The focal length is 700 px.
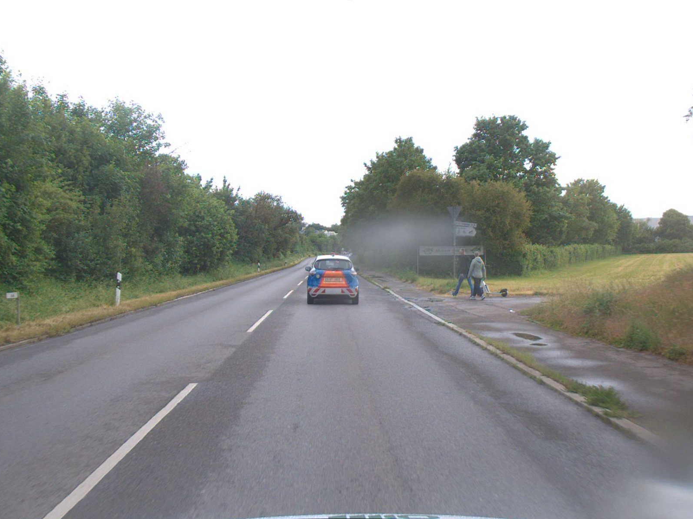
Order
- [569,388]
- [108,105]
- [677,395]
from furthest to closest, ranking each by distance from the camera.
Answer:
1. [108,105]
2. [569,388]
3. [677,395]

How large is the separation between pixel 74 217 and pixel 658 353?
893 inches

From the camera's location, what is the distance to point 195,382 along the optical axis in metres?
8.48

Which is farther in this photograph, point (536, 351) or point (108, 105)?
point (108, 105)

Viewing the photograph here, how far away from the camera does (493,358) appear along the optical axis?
1060cm

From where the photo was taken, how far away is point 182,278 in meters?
41.6

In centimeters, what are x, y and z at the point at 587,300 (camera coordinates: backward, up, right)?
(-1469, -82, 505)

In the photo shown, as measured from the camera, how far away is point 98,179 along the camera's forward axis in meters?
32.8

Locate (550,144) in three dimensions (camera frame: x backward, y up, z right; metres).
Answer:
(-69.45, 10.88, 20.27)

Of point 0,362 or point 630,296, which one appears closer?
point 0,362

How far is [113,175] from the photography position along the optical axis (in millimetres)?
32958

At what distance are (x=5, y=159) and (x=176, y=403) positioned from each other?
18.5m

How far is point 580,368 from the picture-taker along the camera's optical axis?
951 cm

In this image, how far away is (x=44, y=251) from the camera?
25.0 m

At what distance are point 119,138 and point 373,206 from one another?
4064 centimetres

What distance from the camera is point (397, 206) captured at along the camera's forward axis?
54.3m

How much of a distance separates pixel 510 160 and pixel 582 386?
67313 millimetres

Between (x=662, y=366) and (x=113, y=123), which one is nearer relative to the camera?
(x=662, y=366)

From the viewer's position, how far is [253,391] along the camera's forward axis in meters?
7.80

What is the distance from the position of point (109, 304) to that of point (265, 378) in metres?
13.6

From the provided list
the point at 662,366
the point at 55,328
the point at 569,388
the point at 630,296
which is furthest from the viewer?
the point at 55,328

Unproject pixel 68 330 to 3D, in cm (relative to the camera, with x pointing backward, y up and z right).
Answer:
(-1565, -151, -622)

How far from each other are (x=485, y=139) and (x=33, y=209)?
171 ft
